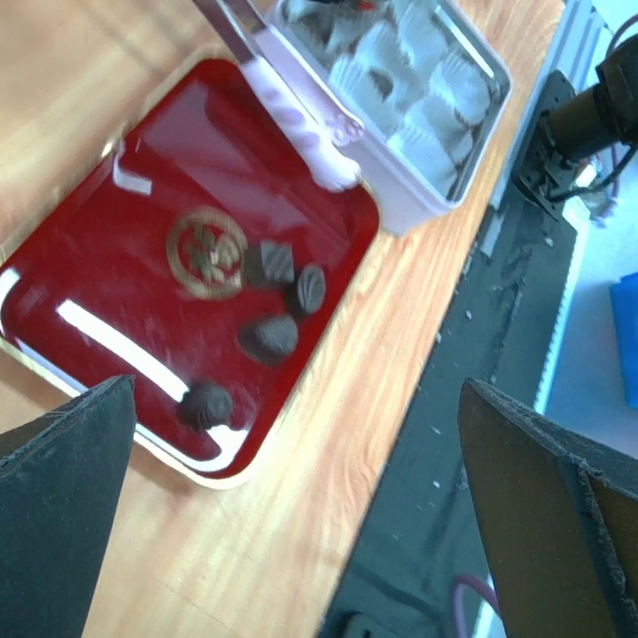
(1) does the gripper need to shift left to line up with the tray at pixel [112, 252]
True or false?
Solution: true
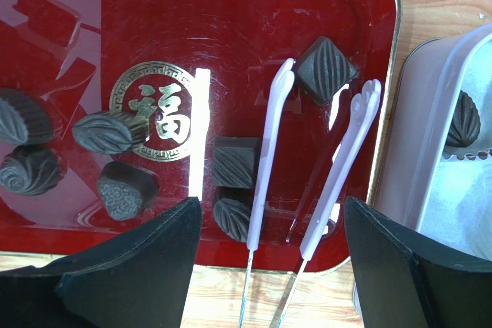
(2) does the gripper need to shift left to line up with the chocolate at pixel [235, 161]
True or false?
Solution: true
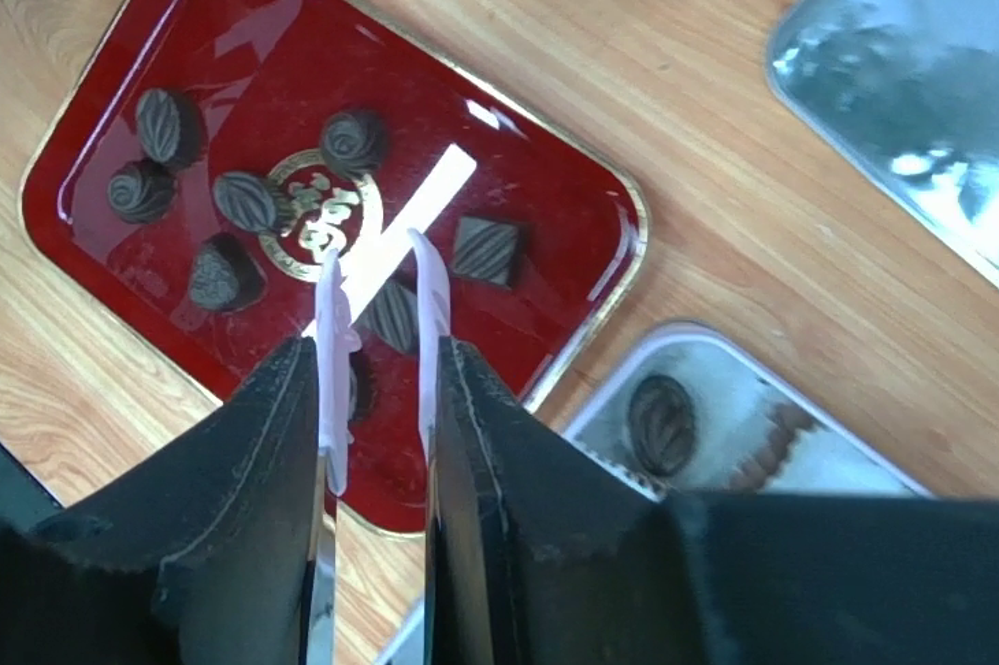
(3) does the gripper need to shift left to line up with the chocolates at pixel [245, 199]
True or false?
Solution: true
